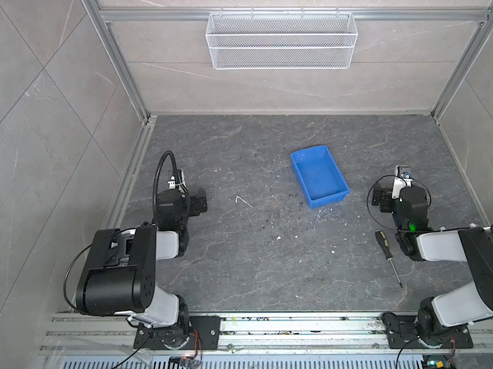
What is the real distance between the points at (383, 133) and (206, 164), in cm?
67.2
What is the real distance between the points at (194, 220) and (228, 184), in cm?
15.6
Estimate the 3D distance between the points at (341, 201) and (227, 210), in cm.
36.3
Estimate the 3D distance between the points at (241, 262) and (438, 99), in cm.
96.9
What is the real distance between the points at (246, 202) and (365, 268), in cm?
40.0
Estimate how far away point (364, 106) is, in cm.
126.0
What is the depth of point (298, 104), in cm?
124.2
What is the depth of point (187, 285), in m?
0.824
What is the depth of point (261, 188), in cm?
101.8
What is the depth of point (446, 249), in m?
0.599
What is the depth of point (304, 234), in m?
0.915
